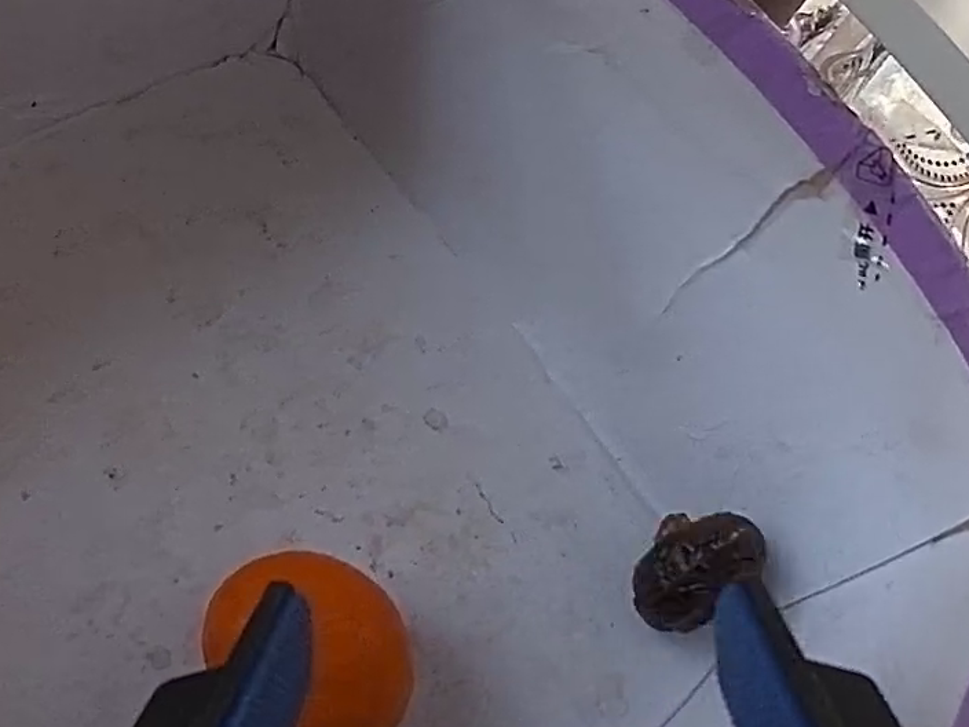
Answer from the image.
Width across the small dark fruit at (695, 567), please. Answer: 0.035 m.
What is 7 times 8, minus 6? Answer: 50
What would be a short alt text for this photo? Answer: Gripper above orange and dark brown objects in a worn pale box
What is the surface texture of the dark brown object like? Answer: Wrinkled, lumpy and slightly shiny
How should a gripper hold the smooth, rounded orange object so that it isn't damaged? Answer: Gently, with a light, even squeeze
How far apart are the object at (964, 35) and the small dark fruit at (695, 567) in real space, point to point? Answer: 0.178 m.
